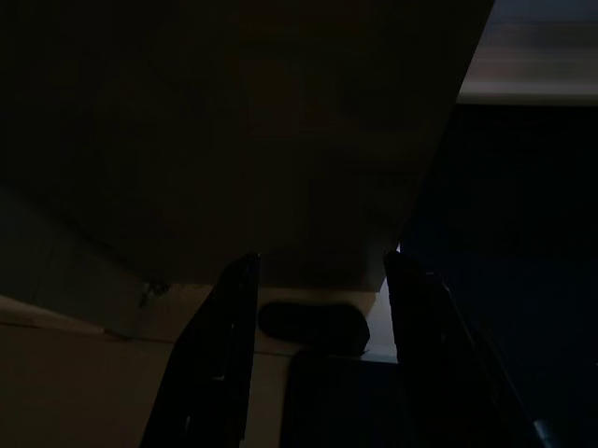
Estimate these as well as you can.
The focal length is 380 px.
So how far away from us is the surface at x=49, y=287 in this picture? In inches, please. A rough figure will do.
20

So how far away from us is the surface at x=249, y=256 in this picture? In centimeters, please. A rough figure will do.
10

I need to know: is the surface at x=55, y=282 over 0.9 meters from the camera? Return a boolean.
false

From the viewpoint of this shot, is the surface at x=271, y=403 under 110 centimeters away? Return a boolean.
true

